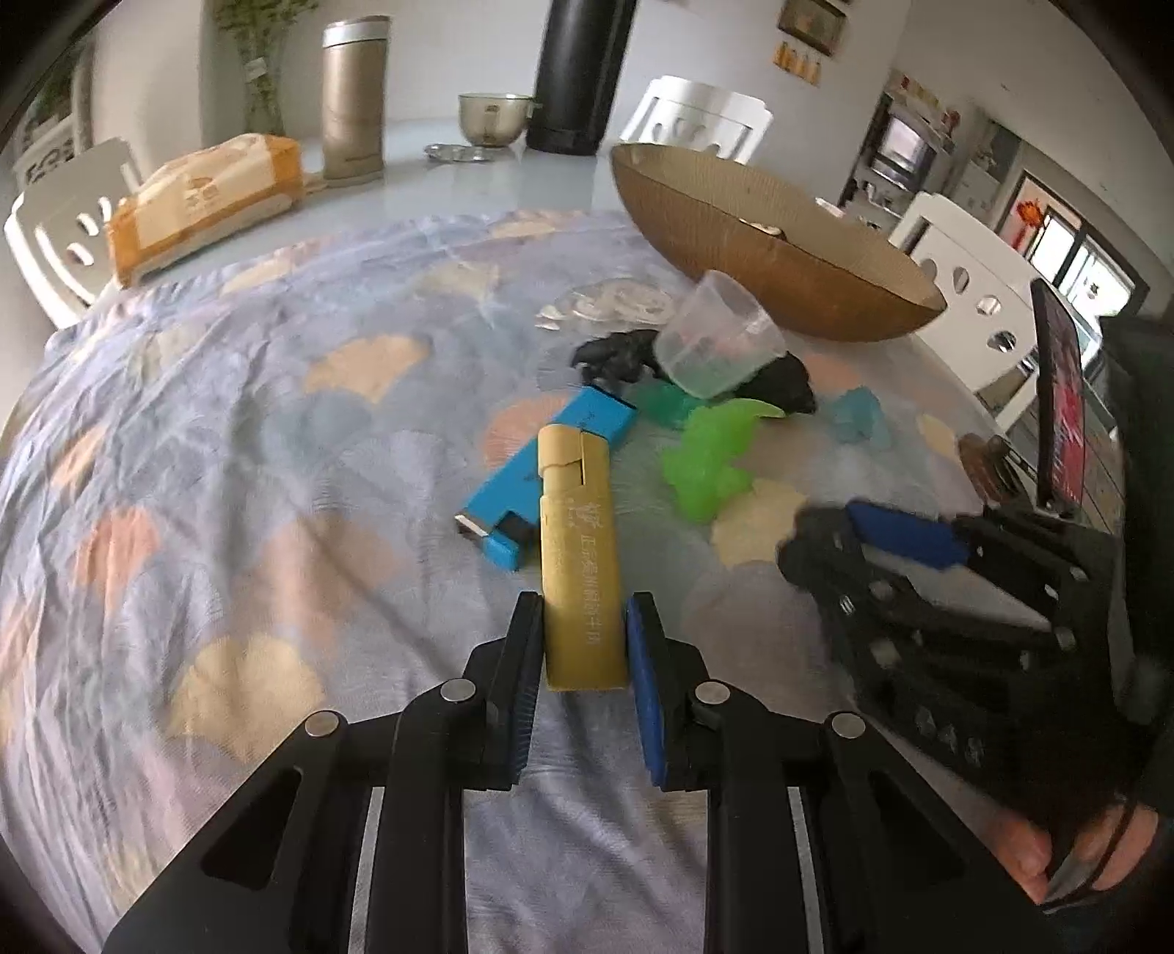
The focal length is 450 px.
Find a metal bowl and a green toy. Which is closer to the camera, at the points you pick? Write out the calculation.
Metal bowl: at (493, 117), depth: about 42.8 cm
Green toy: at (706, 458), depth: about 14.5 cm
Compare the depths: 14.5 < 42.8
Closer to the camera: green toy
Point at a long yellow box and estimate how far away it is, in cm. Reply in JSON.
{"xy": [574, 550], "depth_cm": 11.7}
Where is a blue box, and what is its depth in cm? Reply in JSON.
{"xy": [516, 484], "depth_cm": 14.0}
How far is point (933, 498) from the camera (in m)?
0.193
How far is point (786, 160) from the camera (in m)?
1.045
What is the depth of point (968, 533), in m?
0.120
